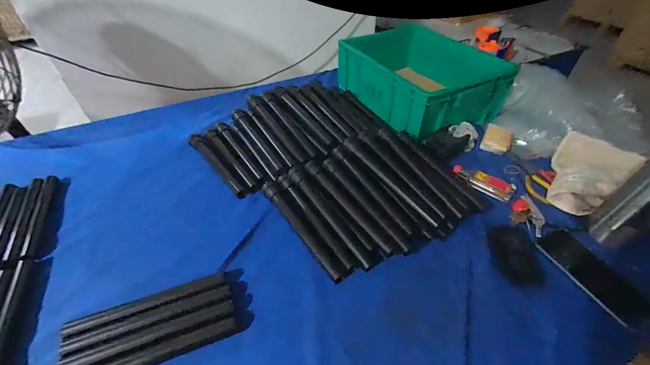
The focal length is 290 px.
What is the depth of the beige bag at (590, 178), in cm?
58.3
